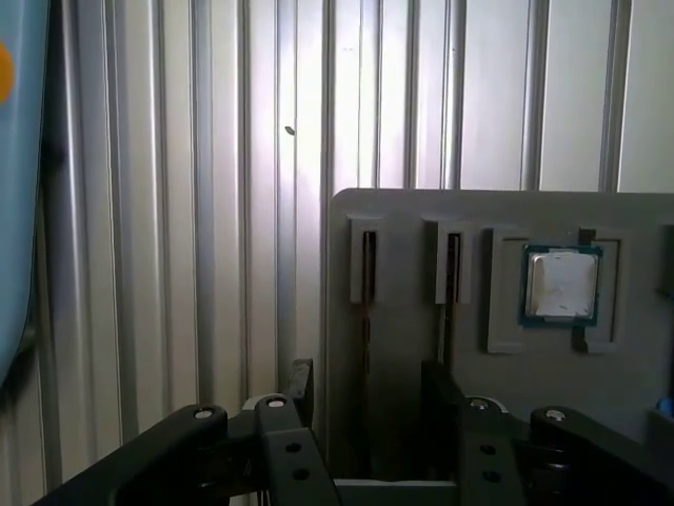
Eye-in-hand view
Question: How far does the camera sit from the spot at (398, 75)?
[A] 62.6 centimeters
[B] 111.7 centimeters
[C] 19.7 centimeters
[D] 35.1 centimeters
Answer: C

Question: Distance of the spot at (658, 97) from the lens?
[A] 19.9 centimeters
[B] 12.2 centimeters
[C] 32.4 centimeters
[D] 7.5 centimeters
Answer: A

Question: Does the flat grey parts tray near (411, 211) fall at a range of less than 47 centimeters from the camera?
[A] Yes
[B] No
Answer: A

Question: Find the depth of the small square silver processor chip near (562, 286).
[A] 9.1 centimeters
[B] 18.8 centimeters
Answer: B

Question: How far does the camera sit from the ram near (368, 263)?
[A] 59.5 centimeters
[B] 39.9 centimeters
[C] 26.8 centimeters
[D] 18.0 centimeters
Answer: D

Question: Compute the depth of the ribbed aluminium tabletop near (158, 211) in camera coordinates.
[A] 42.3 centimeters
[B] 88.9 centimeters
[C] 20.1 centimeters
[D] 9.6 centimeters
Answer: C

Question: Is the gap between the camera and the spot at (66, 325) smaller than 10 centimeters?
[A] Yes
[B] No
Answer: B

